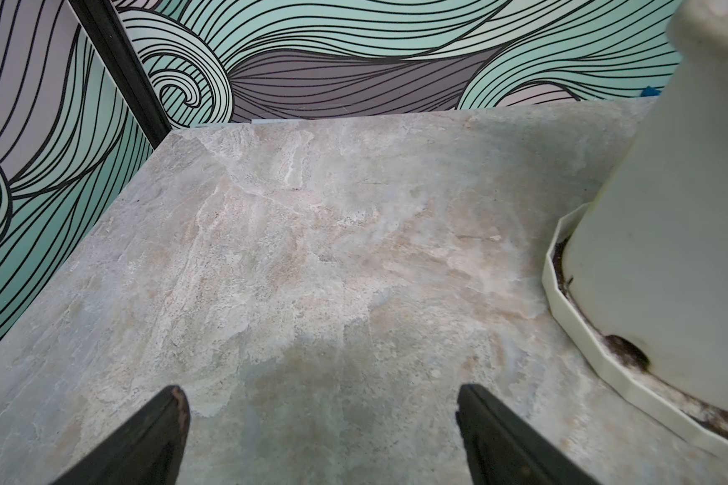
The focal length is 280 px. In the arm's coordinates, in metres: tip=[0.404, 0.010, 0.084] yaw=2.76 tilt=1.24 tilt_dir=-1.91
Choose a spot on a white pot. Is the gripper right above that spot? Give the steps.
White pot: at (643, 244)
Where the gripper would land: (340, 445)
Error right in the picture ~ 0.151 m
Error up in the picture ~ 0.061 m
Picture right, in the arm's axes = (cos(yaw), sin(yaw)) = (cos(2.76), sin(2.76)) = (-0.928, 0.372)
Picture up, in the arm's axes = (-sin(yaw), cos(yaw)) = (-0.372, -0.928)
Move = error right * picture right + error up * picture up = 0.151 * (-0.928, 0.372) + 0.061 * (-0.372, -0.928) = (-0.163, 0.000) m
Goal = tip + move = (0.404, 0.010) + (-0.163, 0.000) = (0.241, 0.010) m
Distance to move = sqrt((-0.163)**2 + 0.000**2) = 0.163 m
Lined up (within 0.02 m)? 0.163 >= 0.02, so no
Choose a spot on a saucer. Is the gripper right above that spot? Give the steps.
Saucer: at (577, 322)
Where the gripper would land: (340, 445)
Error right in the picture ~ 0.142 m
Error up in the picture ~ 0.051 m
Picture right, in the arm's axes = (cos(yaw), sin(yaw)) = (cos(2.76), sin(2.76)) = (-0.928, 0.372)
Picture up, in the arm's axes = (-sin(yaw), cos(yaw)) = (-0.372, -0.928)
Move = error right * picture right + error up * picture up = 0.142 * (-0.928, 0.372) + 0.051 * (-0.372, -0.928) = (-0.151, 0.005) m
Goal = tip + move = (0.404, 0.010) + (-0.151, 0.005) = (0.253, 0.015) m
Distance to move = sqrt((-0.151)**2 + 0.005**2) = 0.151 m
Lined up (within 0.02 m)? 0.151 >= 0.02, so no
